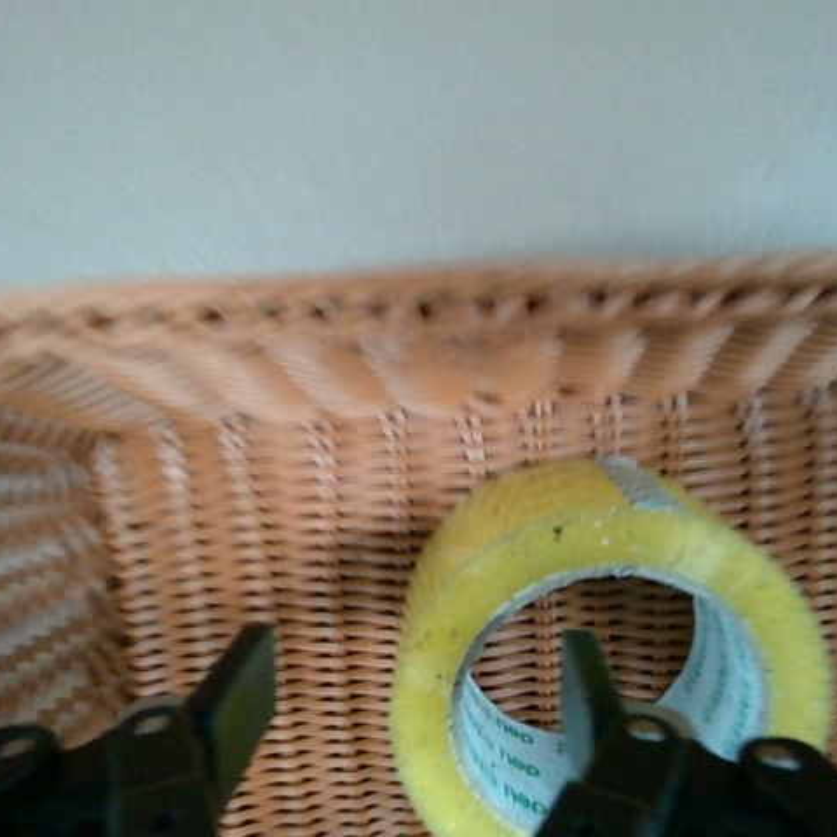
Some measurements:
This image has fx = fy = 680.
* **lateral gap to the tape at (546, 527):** 3.1 cm right.
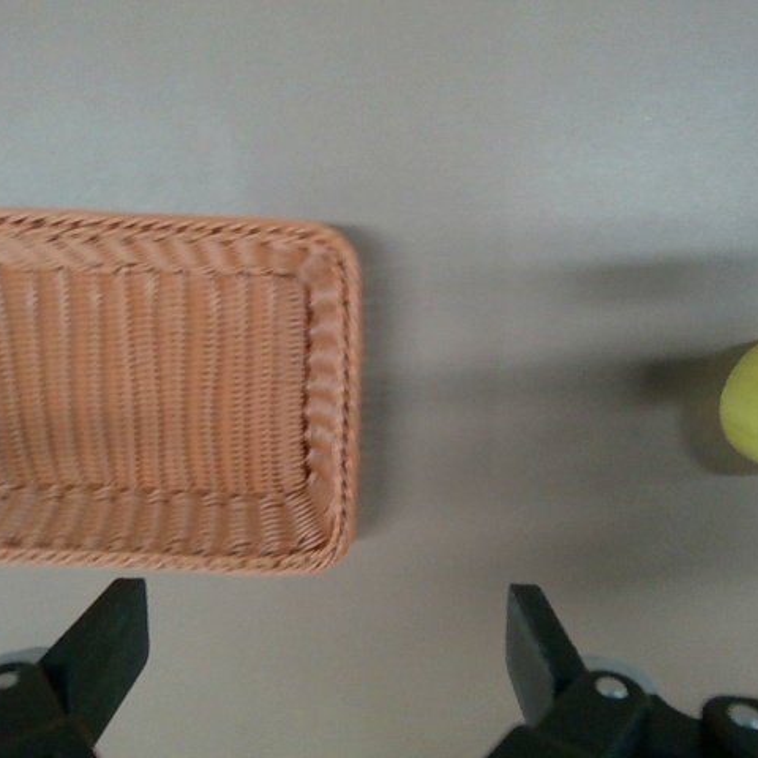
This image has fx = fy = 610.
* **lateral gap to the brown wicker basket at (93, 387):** 19.8 cm left.
